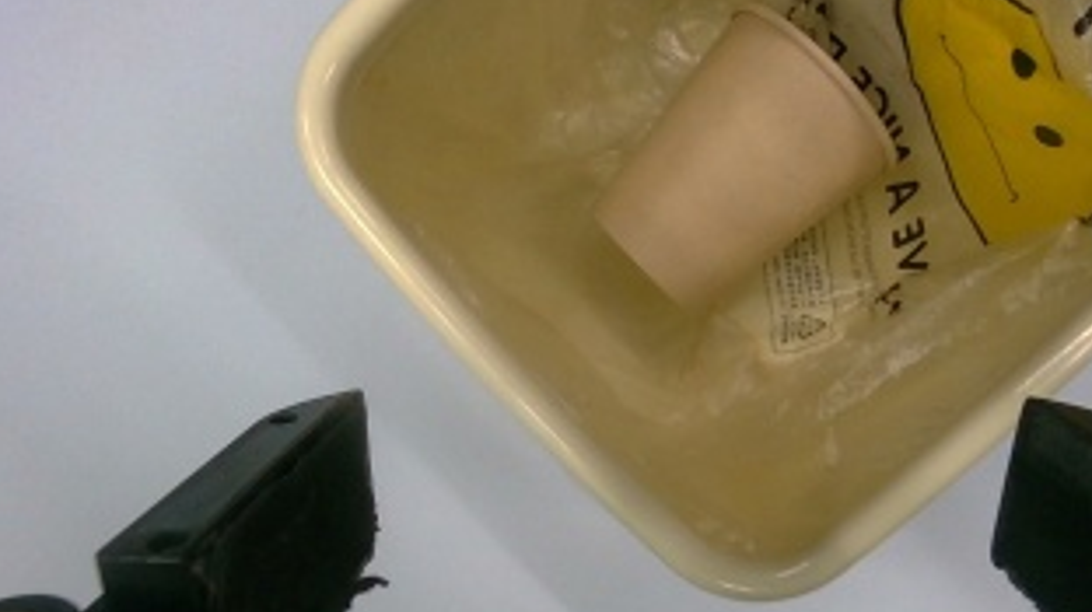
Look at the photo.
width across the cup @ (764, 145) = 8 cm
the cup @ (764, 145) observed depth = 23 cm
